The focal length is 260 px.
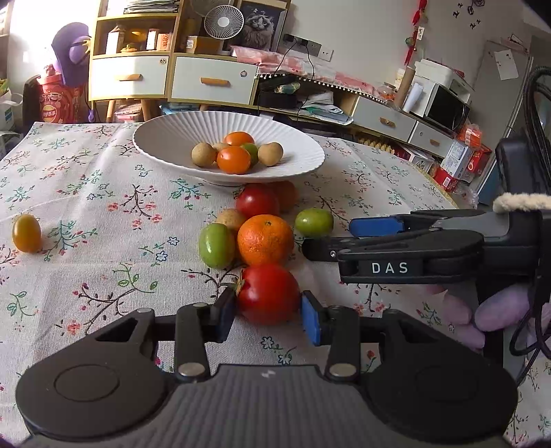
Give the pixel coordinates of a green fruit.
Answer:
[217,245]

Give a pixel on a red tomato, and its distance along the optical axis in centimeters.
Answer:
(268, 293), 13.4 centimeters

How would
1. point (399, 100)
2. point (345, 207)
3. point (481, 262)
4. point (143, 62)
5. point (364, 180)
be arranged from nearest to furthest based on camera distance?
point (481, 262) → point (345, 207) → point (364, 180) → point (143, 62) → point (399, 100)

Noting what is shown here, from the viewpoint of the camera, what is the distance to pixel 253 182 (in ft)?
0.641

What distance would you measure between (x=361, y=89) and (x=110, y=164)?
1.285m

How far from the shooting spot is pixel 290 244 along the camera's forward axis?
0.181 meters

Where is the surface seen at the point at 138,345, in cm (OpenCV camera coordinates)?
(-4.0, 3.3, 6.6)

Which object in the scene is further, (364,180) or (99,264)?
(364,180)

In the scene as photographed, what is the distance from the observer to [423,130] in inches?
51.65

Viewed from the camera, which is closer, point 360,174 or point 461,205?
point 360,174

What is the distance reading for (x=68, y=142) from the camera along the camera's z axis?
26.6 centimetres

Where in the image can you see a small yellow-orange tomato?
[27,233]

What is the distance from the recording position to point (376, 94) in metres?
1.143

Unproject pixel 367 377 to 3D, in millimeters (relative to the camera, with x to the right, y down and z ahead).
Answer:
(26, 37, 55)

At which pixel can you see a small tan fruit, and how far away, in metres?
(231, 219), 0.194 metres

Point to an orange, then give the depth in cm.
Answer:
(264, 239), 17.2 cm

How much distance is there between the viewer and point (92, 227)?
175 mm

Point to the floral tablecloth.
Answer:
(103, 206)

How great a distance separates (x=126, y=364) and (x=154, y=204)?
0.602 ft

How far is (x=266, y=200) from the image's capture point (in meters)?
0.213

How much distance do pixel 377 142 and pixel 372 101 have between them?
0.320 metres

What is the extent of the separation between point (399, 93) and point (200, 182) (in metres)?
1.487

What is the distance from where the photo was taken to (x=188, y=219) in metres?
0.212
